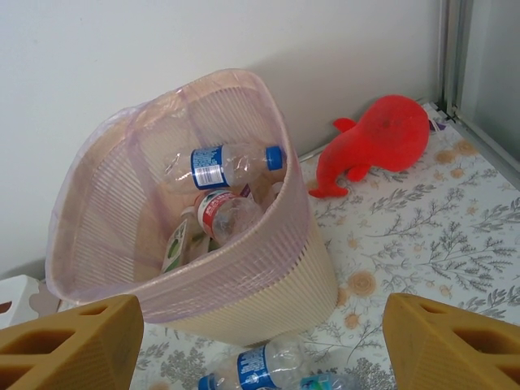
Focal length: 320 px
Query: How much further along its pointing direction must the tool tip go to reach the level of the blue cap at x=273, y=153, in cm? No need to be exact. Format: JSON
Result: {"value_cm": 32}
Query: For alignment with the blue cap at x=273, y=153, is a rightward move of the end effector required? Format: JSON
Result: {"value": true}
